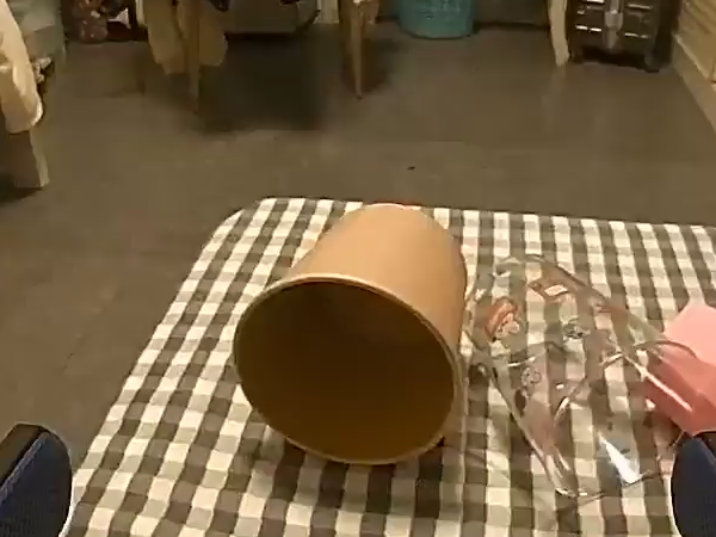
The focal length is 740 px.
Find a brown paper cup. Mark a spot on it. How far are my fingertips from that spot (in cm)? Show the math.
Where the fingertips would meet: pixel (368, 416), depth ~ 13.1 cm
Brown paper cup: pixel (346, 353), depth ~ 33.2 cm
Ahead = object depth - fingertip depth = 33.2 - 13.1 = 20.1 cm
Right of the fingertips ~ -1.0 cm
Down from the fingertips ~ 2.4 cm
Total distance = sqrt(ahead**2 + right**2 + down**2) = sqrt(20.1**2 + (-1.0)**2 + 2.4**2) = 20.3 cm
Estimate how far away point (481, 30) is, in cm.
263.8
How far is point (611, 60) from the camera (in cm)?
235.7
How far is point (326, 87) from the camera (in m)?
2.12
